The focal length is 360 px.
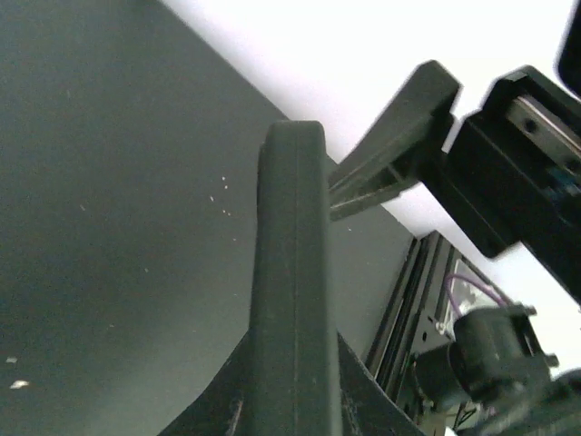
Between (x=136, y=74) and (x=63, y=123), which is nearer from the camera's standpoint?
(x=63, y=123)

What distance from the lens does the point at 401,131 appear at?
0.130m

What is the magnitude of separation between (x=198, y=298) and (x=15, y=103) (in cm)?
27.3

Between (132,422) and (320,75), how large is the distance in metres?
0.570

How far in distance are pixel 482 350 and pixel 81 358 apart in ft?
1.150

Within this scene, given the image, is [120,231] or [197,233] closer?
[120,231]

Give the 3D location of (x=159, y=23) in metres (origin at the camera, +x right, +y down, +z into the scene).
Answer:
(-0.215, -0.321, 0.574)

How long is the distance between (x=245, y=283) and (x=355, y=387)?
331 millimetres

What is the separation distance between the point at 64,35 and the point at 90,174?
22.4 centimetres

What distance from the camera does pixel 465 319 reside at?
1.191 ft

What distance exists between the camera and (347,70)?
600 millimetres

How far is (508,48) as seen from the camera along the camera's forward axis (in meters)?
0.487

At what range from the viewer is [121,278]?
317 mm

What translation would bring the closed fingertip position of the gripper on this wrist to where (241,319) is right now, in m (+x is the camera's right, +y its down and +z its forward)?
(-0.051, 0.066, 0.262)

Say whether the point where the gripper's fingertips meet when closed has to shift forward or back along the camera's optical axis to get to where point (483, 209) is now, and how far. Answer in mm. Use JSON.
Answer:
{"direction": "forward", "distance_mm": 63}

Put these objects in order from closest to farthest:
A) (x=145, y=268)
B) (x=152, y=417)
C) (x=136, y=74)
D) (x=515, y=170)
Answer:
(x=515, y=170) → (x=152, y=417) → (x=145, y=268) → (x=136, y=74)

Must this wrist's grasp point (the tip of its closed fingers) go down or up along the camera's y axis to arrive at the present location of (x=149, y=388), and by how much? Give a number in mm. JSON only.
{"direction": "down", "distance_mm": 100}

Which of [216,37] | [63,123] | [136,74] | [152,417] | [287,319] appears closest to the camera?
[287,319]

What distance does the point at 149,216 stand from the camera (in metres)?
0.367

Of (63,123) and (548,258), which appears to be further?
(63,123)

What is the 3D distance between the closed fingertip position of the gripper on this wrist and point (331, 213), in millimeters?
63

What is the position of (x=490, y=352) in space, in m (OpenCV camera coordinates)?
(0.188, 0.125, 0.333)

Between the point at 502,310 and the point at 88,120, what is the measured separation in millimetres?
484

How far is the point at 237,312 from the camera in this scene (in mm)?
360

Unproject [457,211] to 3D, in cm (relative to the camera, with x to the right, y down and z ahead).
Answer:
(8.0, -0.4, 16.9)

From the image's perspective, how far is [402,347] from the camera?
0.447 m

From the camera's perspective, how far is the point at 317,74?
627 mm
